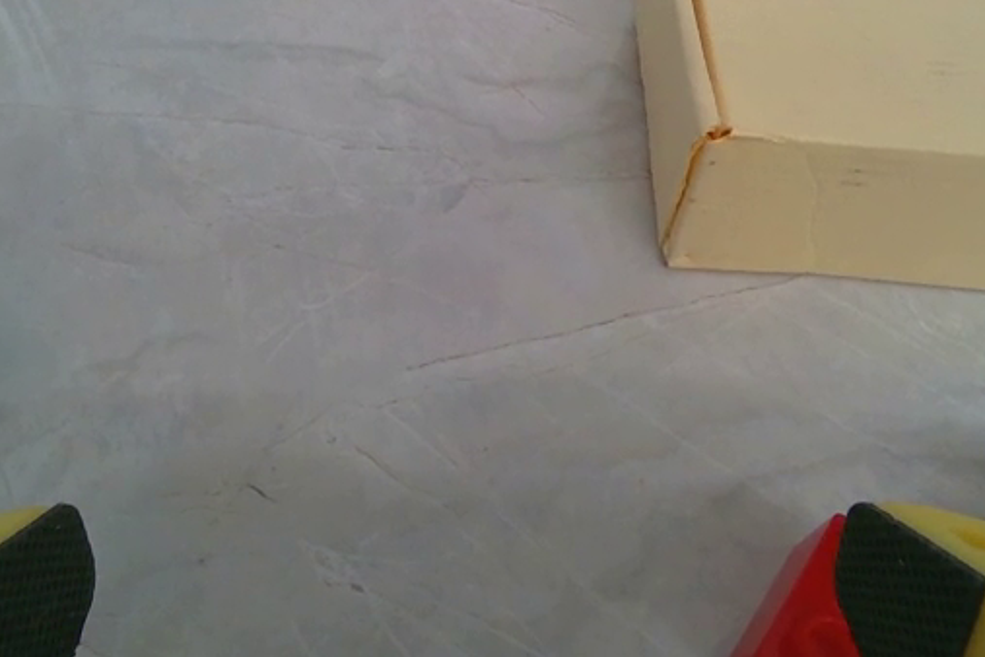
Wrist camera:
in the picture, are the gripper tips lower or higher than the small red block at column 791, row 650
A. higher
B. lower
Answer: A
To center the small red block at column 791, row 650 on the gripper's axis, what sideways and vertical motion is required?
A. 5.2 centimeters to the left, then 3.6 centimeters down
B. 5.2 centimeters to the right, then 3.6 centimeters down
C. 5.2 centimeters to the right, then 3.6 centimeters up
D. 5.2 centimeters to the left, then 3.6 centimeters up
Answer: B
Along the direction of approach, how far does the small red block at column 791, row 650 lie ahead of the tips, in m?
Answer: 0.012 meters
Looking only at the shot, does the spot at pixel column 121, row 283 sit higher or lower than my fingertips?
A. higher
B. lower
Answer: A
